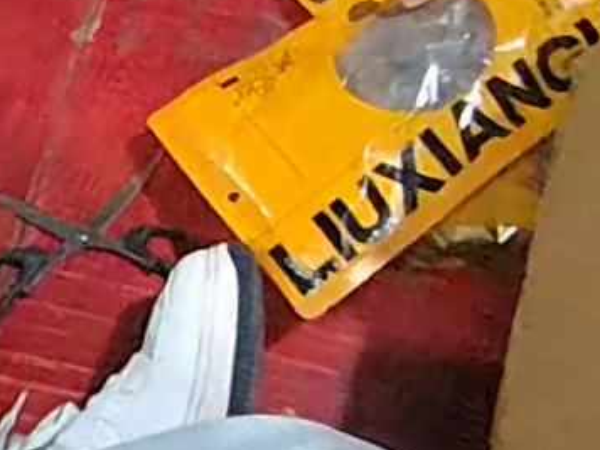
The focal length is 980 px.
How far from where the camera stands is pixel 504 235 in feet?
1.865

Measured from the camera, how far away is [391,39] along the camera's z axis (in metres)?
0.577

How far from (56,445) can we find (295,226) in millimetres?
173

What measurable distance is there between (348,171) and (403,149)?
0.108 feet

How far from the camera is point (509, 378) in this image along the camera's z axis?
467 millimetres

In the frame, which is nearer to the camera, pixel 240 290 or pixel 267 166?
pixel 240 290

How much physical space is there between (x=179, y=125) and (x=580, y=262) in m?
0.259

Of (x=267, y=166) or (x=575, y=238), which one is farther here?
(x=267, y=166)

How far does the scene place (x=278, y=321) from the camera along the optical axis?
573 millimetres

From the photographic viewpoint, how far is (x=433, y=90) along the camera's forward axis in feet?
1.826

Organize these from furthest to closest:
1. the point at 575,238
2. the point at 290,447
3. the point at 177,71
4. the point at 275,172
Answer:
the point at 177,71 > the point at 275,172 > the point at 575,238 > the point at 290,447

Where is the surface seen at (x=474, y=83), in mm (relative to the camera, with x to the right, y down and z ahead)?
(98, -79, 555)

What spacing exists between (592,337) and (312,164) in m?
0.197

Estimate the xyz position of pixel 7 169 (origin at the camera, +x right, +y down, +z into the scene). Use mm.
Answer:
(-189, -36, 623)

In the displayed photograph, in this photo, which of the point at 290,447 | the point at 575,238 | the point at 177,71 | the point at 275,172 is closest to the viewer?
the point at 290,447

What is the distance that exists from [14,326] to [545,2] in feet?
1.186

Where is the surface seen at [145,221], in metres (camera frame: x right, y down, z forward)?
(-0.097, -0.002, 0.610)

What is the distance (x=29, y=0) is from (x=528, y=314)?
1.373 feet

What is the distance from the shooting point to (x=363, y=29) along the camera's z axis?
1.937ft

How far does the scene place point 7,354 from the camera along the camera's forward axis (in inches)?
22.19

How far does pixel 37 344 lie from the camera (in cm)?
56.9

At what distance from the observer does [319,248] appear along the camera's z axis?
53.3 centimetres

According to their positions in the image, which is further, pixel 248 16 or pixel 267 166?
pixel 248 16
